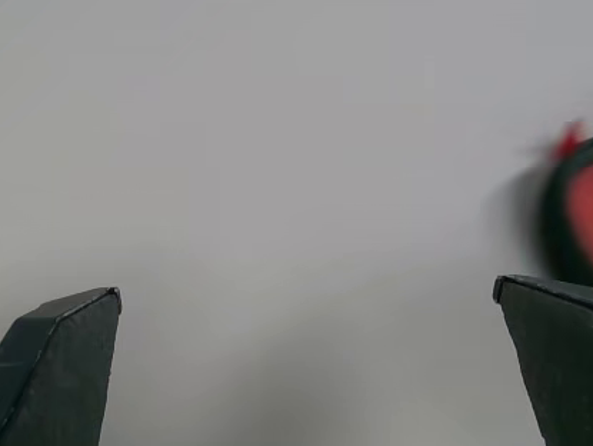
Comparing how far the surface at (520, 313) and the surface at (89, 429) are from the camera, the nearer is the surface at (89, 429).
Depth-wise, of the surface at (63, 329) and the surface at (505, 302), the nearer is the surface at (63, 329).
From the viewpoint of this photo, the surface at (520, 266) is 21.7 centimetres away.
